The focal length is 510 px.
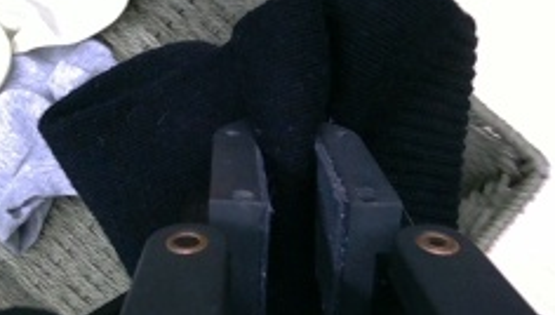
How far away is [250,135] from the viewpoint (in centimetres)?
10.5

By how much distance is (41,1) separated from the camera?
302mm

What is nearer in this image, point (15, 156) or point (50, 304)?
point (15, 156)

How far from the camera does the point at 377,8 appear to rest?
4.24 inches

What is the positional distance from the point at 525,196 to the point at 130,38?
0.23m

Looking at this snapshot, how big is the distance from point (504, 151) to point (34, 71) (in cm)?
24.9

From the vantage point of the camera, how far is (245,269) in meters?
0.08

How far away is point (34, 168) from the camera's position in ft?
0.92

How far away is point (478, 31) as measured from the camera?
1.079ft

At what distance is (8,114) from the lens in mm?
267

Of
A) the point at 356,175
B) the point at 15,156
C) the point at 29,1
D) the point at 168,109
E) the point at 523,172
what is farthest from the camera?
the point at 29,1

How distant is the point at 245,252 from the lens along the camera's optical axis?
0.08 meters

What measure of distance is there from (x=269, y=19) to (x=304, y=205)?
0.04 metres

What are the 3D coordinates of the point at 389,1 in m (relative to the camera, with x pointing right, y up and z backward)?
(0.023, 0.033, -0.108)

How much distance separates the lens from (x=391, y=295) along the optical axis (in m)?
0.08

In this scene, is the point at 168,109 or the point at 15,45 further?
the point at 15,45

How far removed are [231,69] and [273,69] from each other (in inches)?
0.66

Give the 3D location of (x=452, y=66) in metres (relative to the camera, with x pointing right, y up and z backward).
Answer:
(0.039, 0.021, -0.118)

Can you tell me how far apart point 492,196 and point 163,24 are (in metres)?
0.21

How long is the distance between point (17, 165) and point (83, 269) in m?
0.07

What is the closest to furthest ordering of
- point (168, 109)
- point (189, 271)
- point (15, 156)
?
point (189, 271) < point (168, 109) < point (15, 156)

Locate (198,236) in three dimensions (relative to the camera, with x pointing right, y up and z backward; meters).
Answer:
(-0.011, -0.011, -0.073)

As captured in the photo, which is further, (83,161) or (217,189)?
(83,161)
